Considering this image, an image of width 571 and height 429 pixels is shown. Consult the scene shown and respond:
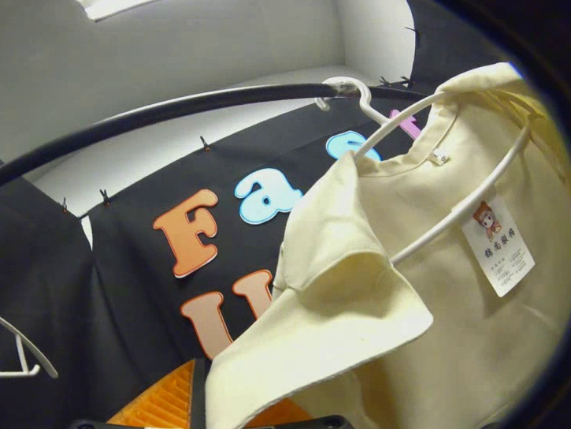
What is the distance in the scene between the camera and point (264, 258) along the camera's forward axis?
73.5 cm

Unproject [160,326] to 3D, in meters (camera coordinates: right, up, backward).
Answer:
(-0.399, -0.429, -0.687)

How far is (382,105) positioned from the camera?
1.001 m

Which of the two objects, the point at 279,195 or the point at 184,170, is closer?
the point at 279,195

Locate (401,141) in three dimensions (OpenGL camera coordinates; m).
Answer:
(0.476, 0.324, -0.884)

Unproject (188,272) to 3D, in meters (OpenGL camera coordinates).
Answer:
(-0.309, -0.214, -0.753)

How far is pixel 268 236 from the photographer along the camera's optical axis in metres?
0.767

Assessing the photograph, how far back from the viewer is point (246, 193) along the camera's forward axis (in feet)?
2.854

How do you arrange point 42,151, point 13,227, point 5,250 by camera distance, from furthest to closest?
1. point 13,227
2. point 5,250
3. point 42,151

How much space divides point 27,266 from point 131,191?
2.160 ft

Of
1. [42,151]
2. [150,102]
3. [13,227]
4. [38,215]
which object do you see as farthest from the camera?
[150,102]

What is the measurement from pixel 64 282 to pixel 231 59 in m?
2.016

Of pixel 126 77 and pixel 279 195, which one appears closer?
pixel 279 195

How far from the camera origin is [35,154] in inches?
4.71

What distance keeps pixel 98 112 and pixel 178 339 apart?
174.8cm

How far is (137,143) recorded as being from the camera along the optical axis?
1464 millimetres

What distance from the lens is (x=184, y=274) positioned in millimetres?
752

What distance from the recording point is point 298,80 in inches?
78.39

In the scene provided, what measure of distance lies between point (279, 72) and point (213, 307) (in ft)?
7.371

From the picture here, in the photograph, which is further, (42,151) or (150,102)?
(150,102)

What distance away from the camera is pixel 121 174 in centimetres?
134.4

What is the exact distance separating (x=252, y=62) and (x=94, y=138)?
7.039 ft

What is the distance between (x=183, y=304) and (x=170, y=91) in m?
1.726
